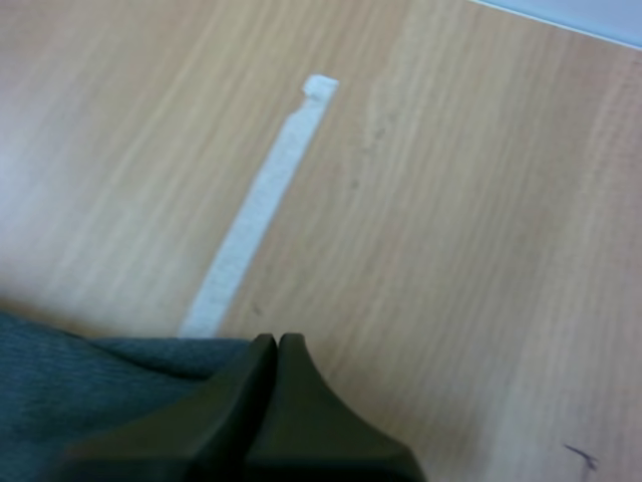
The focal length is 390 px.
The estimated depth of the spot at pixel (169, 68) from the camera is 16 centimetres.
From where the picture was taken, the spot at pixel (229, 332) is about 13 centimetres away.
The spot at pixel (328, 60) lies at roughly 16 centimetres from the camera.
Between the spot at pixel (181, 73) and the spot at pixel (304, 412), the greater distance from the camera belongs to the spot at pixel (181, 73).
